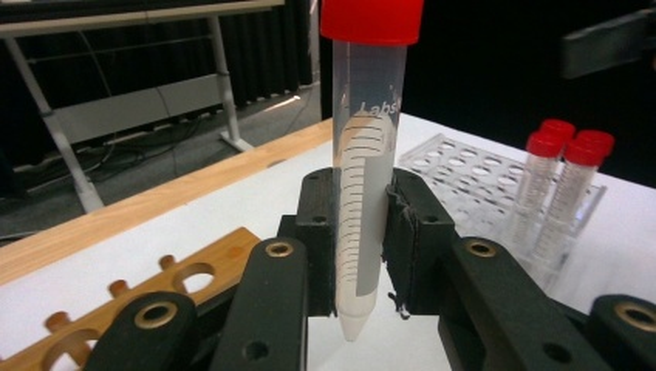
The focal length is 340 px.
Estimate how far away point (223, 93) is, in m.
1.694
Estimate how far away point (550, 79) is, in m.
0.804
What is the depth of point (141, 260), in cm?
31.5
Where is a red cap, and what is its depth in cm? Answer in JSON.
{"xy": [379, 22], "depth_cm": 6.6}
